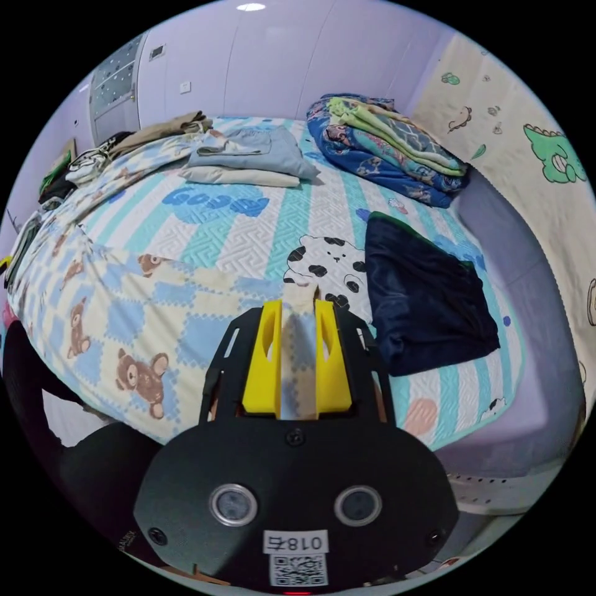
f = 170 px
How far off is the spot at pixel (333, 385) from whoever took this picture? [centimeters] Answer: 7 cm.
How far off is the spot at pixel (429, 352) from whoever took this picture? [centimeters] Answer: 20 cm.
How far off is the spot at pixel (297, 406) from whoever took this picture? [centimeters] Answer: 16 cm.
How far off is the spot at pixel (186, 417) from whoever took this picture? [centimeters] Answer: 14 cm.
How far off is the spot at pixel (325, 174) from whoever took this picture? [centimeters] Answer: 41 cm.
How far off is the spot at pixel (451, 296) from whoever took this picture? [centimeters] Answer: 26 cm.
